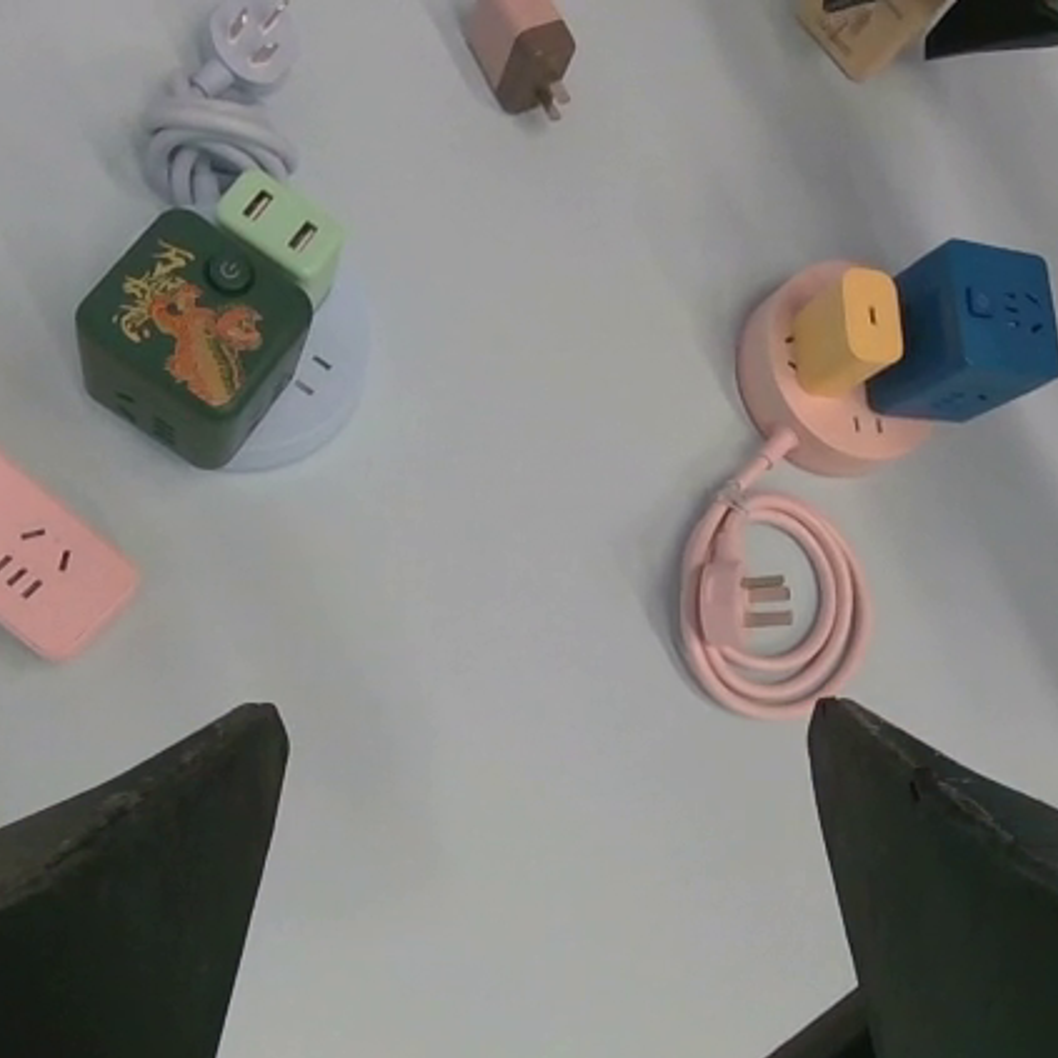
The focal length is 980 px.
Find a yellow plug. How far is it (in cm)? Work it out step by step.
Position in the image: (849, 331)
Edge pixels: (847, 271), (847, 391)
Apparent size = 391 - 271 = 120 px
Actual size: about 5.2 cm
Distance = focal length * actual size / apparent size = 980 * 5.2 / 120 = 42.5 cm
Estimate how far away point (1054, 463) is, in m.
0.536
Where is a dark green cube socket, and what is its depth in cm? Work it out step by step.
Position in the image: (191, 326)
Edge pixels: (132, 421), (247, 248)
Apparent size = sqrt((247 - 132)^2 + (421 - 248)^2) = 208 px
Actual size: about 7.0 cm
Distance = focal length * actual size / apparent size = 980 * 7.0 / 208 = 33.0 cm
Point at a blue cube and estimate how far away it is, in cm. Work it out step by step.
Position in the image: (976, 301)
Edge pixels: (960, 420), (980, 244)
Apparent size = sqrt((980 - 960)^2 + (420 - 244)^2) = 177 px
Actual size: about 8.1 cm
Distance = focal length * actual size / apparent size = 980 * 8.1 / 177 = 44.8 cm
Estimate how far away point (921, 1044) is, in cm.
10.5
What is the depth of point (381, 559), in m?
0.402
